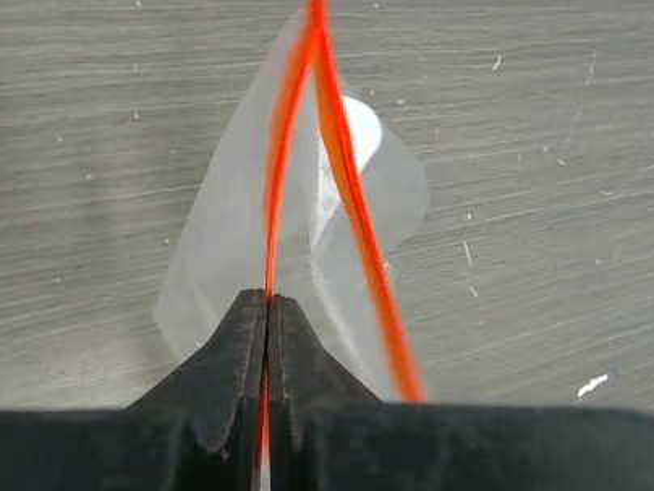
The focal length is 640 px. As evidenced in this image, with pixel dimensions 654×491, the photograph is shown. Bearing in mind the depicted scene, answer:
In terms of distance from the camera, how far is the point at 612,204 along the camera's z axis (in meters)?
0.506

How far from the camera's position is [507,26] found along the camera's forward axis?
1.518 ft

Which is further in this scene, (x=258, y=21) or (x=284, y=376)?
(x=258, y=21)

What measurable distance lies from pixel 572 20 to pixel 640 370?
27.5 centimetres

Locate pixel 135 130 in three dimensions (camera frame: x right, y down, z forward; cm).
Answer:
(-10.5, -6.3, 33.9)

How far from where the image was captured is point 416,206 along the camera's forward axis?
423mm

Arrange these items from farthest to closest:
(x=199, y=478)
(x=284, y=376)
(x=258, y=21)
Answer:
(x=258, y=21) > (x=284, y=376) > (x=199, y=478)

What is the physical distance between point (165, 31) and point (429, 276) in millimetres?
225

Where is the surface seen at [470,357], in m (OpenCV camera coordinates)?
(0.096, 0.075, 0.439)

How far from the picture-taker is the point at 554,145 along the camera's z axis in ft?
1.575

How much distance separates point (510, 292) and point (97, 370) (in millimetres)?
283

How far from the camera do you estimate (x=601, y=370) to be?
49.6cm

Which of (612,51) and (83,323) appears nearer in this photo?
(83,323)

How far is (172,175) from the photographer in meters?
0.348

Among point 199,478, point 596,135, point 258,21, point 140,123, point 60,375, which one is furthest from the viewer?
point 596,135

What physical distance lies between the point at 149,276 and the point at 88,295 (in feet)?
0.112

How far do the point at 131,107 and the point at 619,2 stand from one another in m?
0.400

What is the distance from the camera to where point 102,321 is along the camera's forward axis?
1.080 ft

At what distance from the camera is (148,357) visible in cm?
34.0

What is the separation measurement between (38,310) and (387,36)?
272 mm

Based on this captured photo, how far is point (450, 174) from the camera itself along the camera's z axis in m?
0.436

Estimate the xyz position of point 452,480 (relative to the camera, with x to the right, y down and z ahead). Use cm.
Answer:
(0.6, 1.2, 3.3)

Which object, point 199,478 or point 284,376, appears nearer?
point 199,478
